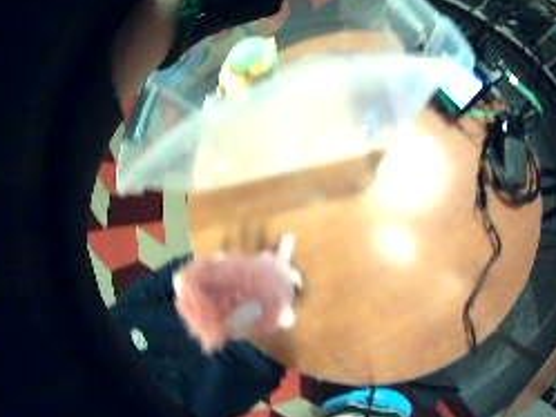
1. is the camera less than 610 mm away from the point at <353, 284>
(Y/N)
Y
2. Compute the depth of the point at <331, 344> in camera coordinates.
251 mm
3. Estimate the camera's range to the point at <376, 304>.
227 mm
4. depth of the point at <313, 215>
282 mm
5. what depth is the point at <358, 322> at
236 mm
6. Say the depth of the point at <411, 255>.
211 mm
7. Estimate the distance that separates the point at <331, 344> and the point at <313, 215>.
226 mm
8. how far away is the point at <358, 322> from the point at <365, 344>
49 mm
